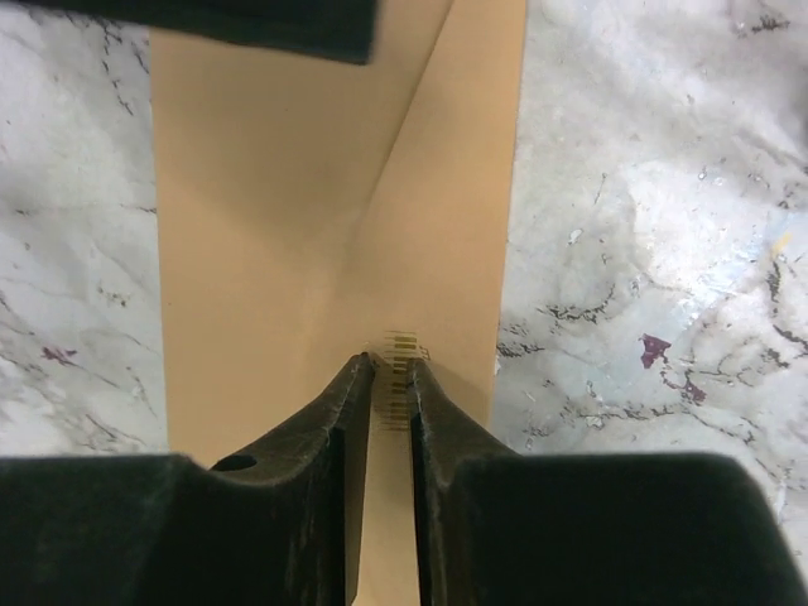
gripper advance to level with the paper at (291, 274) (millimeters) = 25
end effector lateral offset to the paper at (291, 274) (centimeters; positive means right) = -3.0
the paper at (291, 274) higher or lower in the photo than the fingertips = higher
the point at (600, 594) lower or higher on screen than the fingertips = lower
